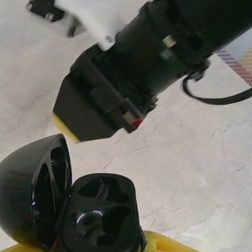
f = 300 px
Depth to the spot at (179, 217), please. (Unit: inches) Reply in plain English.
The distance from the camera to the spot at (179, 217) is 14 in.
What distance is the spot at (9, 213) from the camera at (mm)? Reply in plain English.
The spot at (9, 213) sits 61 mm from the camera.
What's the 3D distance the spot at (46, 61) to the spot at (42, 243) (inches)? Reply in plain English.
A string stretched from the spot at (46, 61) to the spot at (42, 243) would measure 15 in.
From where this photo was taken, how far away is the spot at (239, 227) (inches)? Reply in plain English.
From the lens, the spot at (239, 227) is about 16 in away.
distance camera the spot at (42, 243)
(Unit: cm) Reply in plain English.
In this image, the depth of the spot at (42, 243) is roughly 6 cm.
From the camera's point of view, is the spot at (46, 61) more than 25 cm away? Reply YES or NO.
YES.
